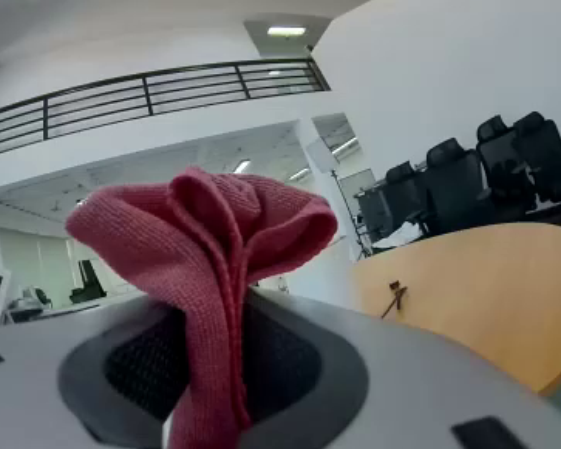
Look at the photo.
In the comparison between the spot at x=156, y=61 and the spot at x=50, y=150, the closer to the camera is the spot at x=50, y=150.
The spot at x=136, y=3 lies at roughly 2.62 m from the camera.
Seen from the camera, the spot at x=422, y=129 lies at a depth of 2.90 m.
